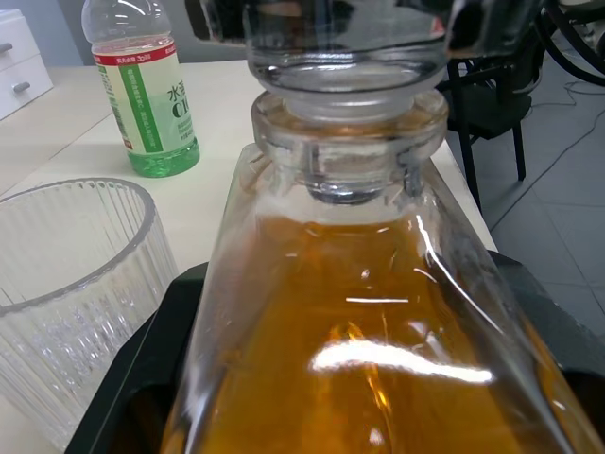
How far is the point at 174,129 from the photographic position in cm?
32.1

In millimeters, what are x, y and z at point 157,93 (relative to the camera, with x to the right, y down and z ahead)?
(-115, -107, 301)

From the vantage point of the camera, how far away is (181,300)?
0.080 meters

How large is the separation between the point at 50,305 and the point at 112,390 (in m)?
0.052

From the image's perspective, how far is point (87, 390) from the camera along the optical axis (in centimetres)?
12.3

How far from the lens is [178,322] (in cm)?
7.0

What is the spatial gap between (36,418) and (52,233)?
0.067 m

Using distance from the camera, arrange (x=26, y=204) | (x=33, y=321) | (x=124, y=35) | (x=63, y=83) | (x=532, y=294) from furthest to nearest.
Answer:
(x=63, y=83) > (x=124, y=35) > (x=26, y=204) > (x=33, y=321) > (x=532, y=294)

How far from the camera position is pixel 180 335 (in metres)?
0.066

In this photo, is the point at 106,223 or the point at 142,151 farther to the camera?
the point at 142,151

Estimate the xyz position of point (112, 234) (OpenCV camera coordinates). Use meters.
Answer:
(-0.078, 0.004, 0.156)

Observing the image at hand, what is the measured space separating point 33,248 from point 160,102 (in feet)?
0.641

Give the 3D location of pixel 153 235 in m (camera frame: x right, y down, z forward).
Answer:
(-0.046, 0.003, 0.117)

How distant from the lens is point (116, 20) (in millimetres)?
269

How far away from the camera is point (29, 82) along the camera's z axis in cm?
52.1

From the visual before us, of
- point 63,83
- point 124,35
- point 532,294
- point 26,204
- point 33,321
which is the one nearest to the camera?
point 532,294

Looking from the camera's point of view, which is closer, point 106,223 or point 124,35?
point 106,223

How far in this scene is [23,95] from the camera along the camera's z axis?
50.8 cm

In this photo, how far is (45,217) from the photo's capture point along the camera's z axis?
0.473ft

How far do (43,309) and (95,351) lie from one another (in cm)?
2.3

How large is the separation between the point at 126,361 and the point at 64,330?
5.7cm

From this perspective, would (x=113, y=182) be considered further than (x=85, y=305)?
Yes
